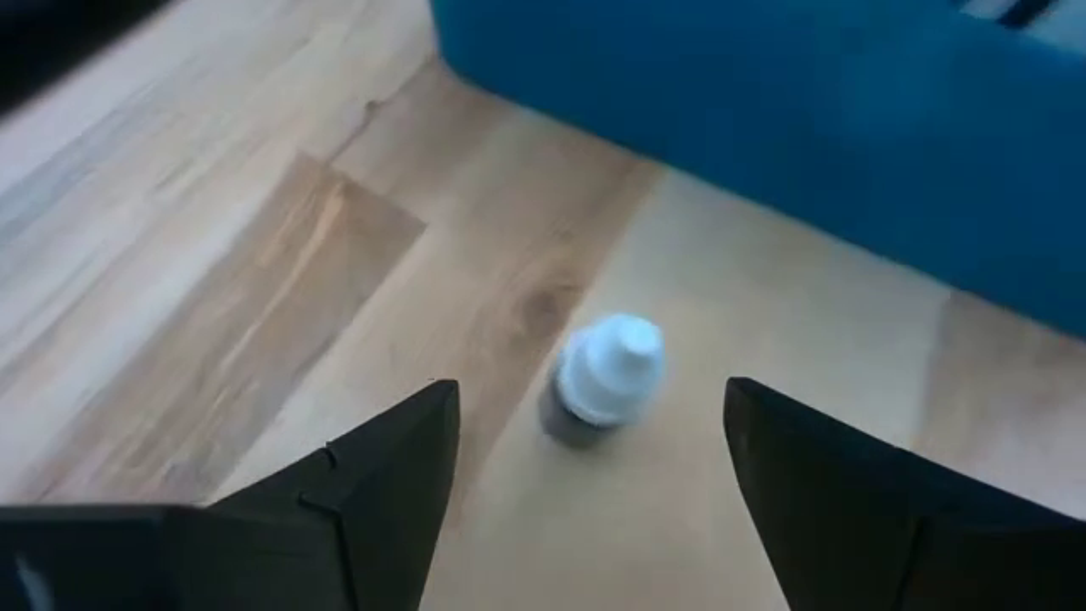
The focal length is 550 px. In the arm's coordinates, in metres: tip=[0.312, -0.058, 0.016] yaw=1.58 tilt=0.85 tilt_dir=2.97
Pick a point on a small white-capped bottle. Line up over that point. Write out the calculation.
Small white-capped bottle: at (604, 377)
Spot straight below the gripper: (597, 407)
Error right in the image: about -0.004 m
Error up in the image: about -0.001 m
Image right, in the arm's axes = (cos(yaw), sin(yaw)) = (cos(1.58), sin(1.58)) = (-0.009, 1.000)
Image up, in the arm's axes = (-sin(yaw), cos(yaw)) = (-1.000, -0.009)
Move = error right * image right + error up * image up = -0.004 * (-0.009, 1.000) + (-0.001) * (-1.000, -0.009) = (0.001, -0.004) m
Goal = tip + move = (0.312, -0.058) + (0.001, -0.004) = (0.313, -0.062) m
Distance to move = sqrt(0.001^2 + (-0.004)^2) = 0.004 m
Lined up to begin with (within 0.02 m)? 0.004 < 0.02, so yes
